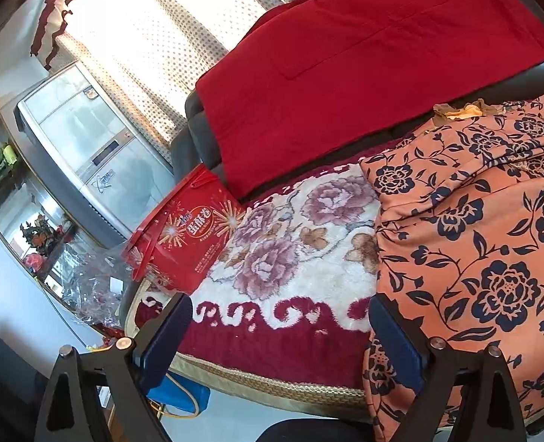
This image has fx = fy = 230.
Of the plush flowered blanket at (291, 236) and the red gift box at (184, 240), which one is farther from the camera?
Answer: The red gift box is farther.
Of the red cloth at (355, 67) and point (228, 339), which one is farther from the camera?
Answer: The red cloth at (355, 67) is farther.
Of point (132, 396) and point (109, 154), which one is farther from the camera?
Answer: Point (109, 154) is farther.
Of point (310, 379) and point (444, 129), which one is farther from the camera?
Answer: Point (444, 129) is farther.
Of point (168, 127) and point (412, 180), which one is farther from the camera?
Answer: Point (168, 127) is farther.
